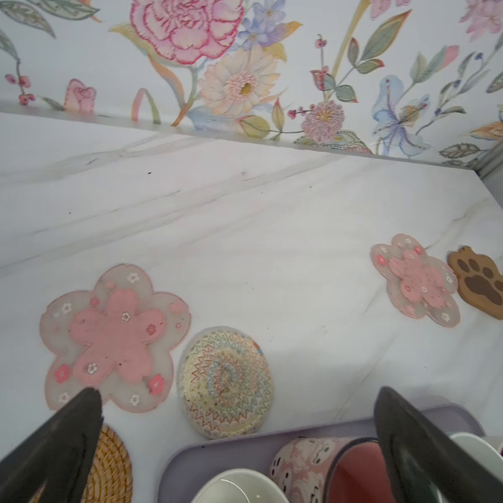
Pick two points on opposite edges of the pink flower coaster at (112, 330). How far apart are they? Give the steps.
True span ≈ 14.3 cm
Edges: (40, 335), (181, 340)
Apparent span = √((181 - 40)² + (340 - 335)²) = 141 px
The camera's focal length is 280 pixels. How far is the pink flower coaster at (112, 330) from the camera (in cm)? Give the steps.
Distance from the camera = focal length · true span / apparent span = 280 · 14.3 / 141 = 28.4 cm
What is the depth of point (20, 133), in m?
0.418
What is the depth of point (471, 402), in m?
0.369
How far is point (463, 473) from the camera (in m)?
0.061
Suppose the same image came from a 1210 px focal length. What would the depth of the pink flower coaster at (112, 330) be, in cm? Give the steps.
Distance from the camera = focal length · true span / apparent span = 1210 · 14.3 / 141 = 122.7 cm
